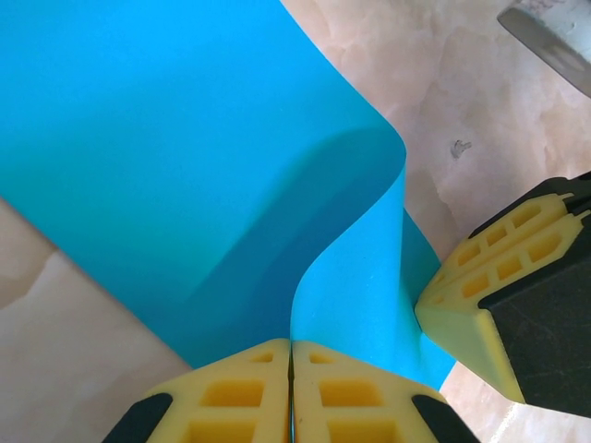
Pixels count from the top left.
the blue sheet seen at (187, 148) L/R of the fingertips = left
the blue sheet seen at (187, 148) along-axis offset from the fingertips (inches) = 1
wrist-cam vertical offset from the gripper axis to the blue sheet seen at (187, 148) (inches; use signs: + is down) = -2
